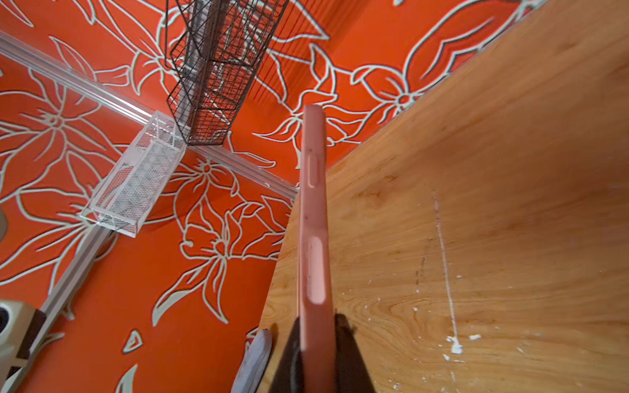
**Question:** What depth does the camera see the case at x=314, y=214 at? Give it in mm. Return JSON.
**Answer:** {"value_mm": 99}

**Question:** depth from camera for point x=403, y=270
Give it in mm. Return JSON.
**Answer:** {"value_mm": 345}

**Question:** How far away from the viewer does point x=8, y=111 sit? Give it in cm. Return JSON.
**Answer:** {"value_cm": 62.5}

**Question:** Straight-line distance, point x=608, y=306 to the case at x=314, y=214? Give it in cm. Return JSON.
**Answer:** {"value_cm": 21.8}

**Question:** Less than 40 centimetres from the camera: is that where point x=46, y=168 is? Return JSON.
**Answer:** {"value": false}

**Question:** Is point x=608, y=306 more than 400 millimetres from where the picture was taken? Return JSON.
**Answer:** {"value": false}

